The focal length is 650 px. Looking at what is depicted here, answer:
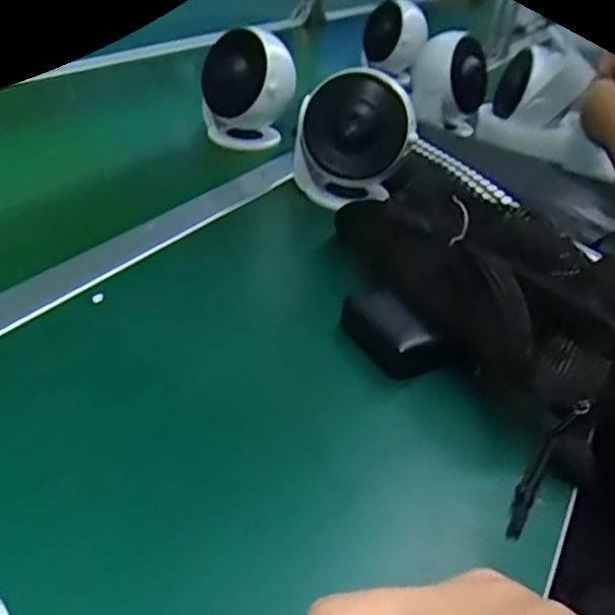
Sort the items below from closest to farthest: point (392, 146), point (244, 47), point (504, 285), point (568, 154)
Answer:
point (504, 285), point (392, 146), point (244, 47), point (568, 154)

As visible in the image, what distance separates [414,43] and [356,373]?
76.4cm

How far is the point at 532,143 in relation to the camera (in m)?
0.893

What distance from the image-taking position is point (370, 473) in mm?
433

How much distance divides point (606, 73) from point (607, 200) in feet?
0.663

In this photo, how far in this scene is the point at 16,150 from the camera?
2.395ft

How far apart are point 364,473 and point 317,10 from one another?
127.4 centimetres

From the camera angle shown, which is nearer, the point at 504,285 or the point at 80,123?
the point at 504,285

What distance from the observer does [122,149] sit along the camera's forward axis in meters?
0.768

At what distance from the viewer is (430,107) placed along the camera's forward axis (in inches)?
32.51

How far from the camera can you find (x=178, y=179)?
793mm

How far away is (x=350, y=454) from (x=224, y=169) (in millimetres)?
464

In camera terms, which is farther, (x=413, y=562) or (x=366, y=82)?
(x=366, y=82)

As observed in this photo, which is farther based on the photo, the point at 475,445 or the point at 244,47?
the point at 244,47

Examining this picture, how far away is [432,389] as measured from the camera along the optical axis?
1.357ft

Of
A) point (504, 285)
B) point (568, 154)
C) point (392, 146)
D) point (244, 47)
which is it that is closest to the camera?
point (504, 285)

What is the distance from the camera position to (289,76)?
27.85 inches

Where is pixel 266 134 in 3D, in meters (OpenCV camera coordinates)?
(-0.049, -0.208, 0.781)

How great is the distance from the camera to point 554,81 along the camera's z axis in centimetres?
80.4

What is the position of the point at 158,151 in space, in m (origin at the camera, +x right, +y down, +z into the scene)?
(-0.178, -0.187, 0.778)

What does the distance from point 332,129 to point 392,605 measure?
0.521 meters

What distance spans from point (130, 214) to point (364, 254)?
0.390 meters

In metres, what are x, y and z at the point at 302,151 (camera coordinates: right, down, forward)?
(-0.004, -0.150, 0.627)
